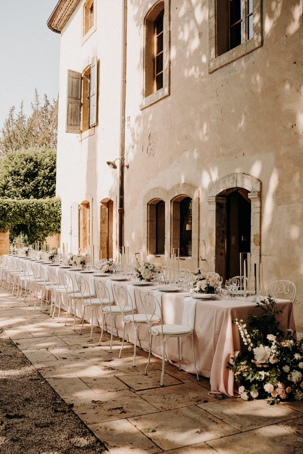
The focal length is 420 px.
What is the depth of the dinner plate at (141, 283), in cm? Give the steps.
Opposite edges: (131, 284), (152, 283)
Actual size ≈ 27.9 cm
Size in pixels = √((152 - 131)² + (284 - 283)²) = 21 px
Depth = focal length × actual size / size in pixels = 420 × 27.9 / 21 = 558.0 cm
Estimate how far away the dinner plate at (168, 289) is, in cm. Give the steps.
Opposite edges: (156, 288), (181, 288)
Actual size ≈ 29.4 cm
Size in pixels = 181 - 156 = 25 px
Depth = focal length × actual size / size in pixels = 420 × 29.4 / 25 = 493.9 cm
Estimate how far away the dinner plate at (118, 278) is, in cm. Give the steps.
Opposite edges: (110, 279), (129, 279)
Actual size ≈ 27.9 cm
Size in pixels = 129 - 110 = 19 px
Depth = focal length × actual size / size in pixels = 420 × 27.9 / 19 = 616.7 cm
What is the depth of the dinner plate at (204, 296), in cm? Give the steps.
Opposite edges: (190, 295), (217, 297)
Actual size ≈ 28.6 cm
Size in pixels = √((217 - 190)² + (297 - 295)²) = 27 px
Depth = focal length × actual size / size in pixels = 420 × 28.6 / 27 = 444.9 cm
